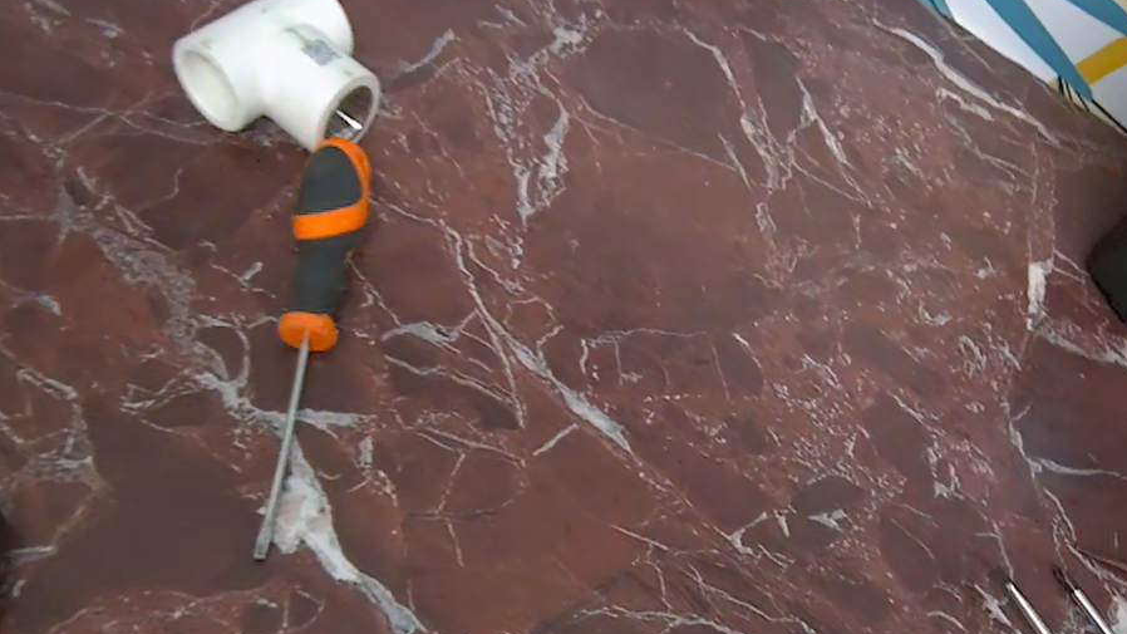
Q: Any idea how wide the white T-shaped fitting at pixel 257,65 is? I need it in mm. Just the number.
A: 62
